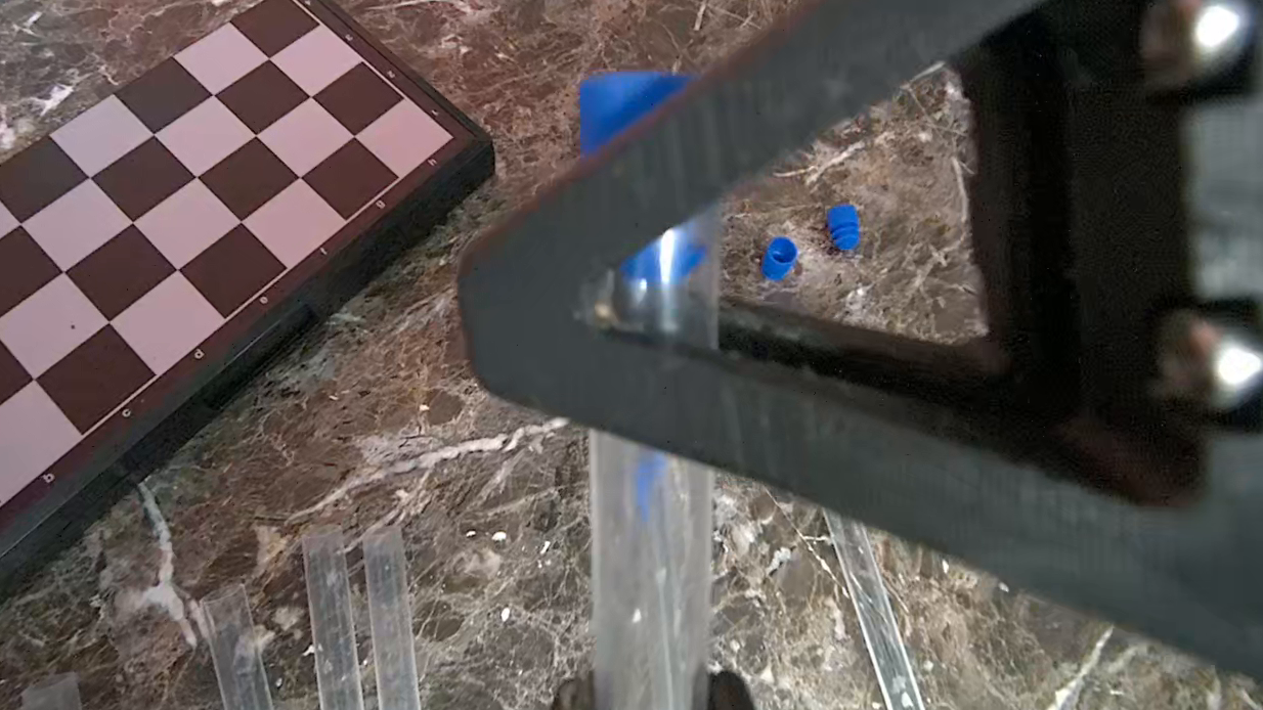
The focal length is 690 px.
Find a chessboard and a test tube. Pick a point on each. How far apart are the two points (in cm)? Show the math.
Chessboard: pixel (2, 361), depth ≈ 27.2 cm
Test tube: pixel (337, 663), depth ≈ 26.7 cm
Offset across the image ≈ 17.3 cm
Depth offset = 27.2 - 26.7 = 0.5 cm
Total distance = √(offset across the image² + depth offset²) = √(17.3² + 0.5²) = 17.3 cm
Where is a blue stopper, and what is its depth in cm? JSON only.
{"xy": [780, 254], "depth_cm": 35.5}
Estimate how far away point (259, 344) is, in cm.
29.3
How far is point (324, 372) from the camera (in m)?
0.32
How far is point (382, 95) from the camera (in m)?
0.34
